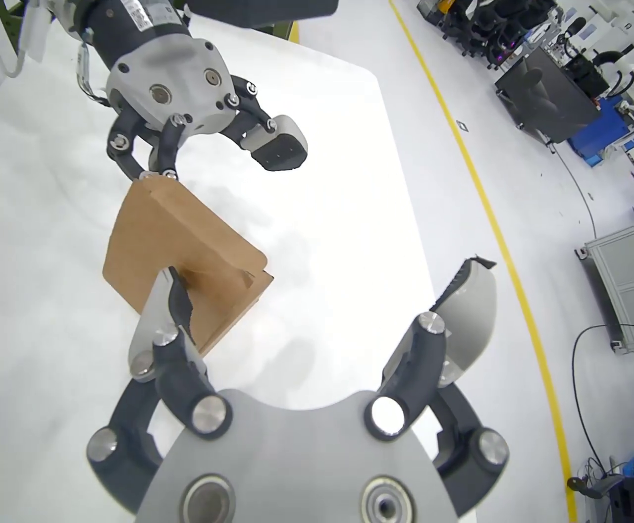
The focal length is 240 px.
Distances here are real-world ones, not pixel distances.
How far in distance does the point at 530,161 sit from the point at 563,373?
2253mm

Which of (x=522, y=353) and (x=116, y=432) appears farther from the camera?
(x=522, y=353)

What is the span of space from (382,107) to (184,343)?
55.6 cm

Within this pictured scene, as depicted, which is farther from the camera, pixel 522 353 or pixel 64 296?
pixel 522 353

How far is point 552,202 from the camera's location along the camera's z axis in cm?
227.8

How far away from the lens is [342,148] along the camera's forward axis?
0.397 m

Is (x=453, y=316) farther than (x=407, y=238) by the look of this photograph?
No

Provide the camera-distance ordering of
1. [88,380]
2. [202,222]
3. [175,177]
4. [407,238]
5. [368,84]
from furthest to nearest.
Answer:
[368,84] > [407,238] > [88,380] > [175,177] > [202,222]

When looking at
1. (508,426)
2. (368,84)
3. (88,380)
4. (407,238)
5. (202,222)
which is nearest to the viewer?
(202,222)

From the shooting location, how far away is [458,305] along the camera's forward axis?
0.274 feet

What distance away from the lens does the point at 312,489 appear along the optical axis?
0.050 m

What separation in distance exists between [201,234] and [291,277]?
0.173 m

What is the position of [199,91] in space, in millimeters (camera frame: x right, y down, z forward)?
(-70, -105, 152)

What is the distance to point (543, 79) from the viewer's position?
7.917ft

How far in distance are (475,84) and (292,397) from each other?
396.4cm

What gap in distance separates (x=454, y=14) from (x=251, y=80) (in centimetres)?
447.0

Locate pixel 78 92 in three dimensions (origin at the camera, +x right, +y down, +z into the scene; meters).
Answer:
(-0.292, -0.206, 0.286)

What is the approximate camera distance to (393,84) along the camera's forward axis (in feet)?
6.312

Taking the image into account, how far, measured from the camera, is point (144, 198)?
4.66 inches

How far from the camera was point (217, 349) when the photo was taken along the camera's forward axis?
9.16 inches

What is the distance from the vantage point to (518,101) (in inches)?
104.33

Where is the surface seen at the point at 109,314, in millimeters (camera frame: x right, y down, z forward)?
(-179, 56, 214)

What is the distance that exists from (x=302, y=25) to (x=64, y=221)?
2383 mm
